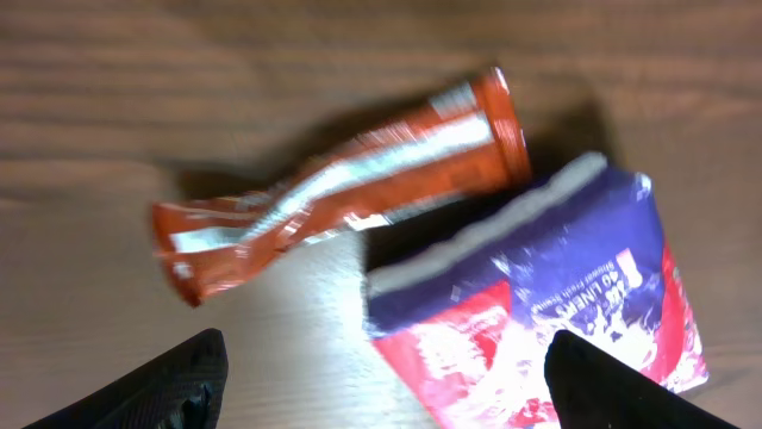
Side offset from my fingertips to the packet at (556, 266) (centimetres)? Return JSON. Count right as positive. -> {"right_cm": 6.8}
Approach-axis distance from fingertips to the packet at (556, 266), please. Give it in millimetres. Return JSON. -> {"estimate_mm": 56}
